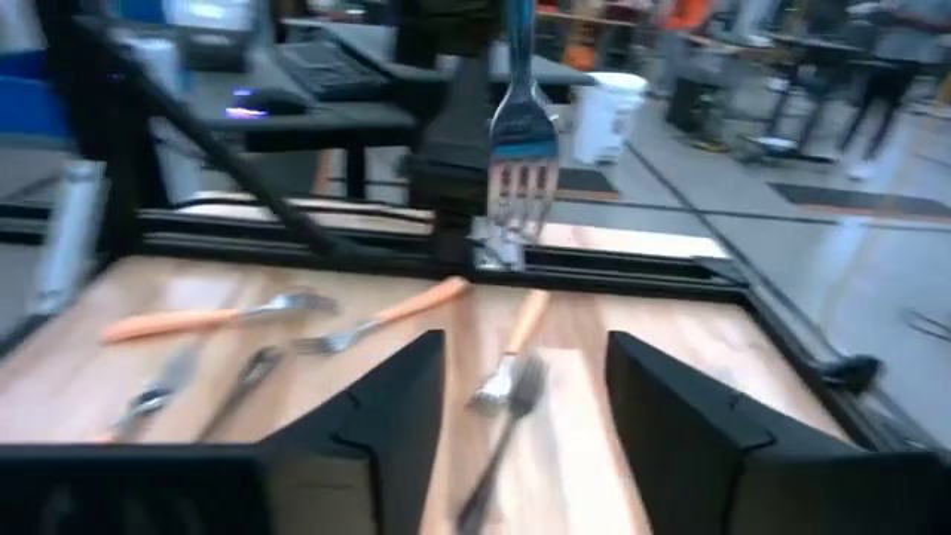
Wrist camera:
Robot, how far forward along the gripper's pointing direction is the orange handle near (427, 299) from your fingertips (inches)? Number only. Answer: 14.9
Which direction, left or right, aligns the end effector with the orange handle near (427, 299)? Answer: left
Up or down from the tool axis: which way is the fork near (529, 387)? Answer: down
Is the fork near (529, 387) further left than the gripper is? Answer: no
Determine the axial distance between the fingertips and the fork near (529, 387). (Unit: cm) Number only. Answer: 27.7
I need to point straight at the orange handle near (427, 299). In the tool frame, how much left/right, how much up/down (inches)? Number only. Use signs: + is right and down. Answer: (-2.8, 6.2)
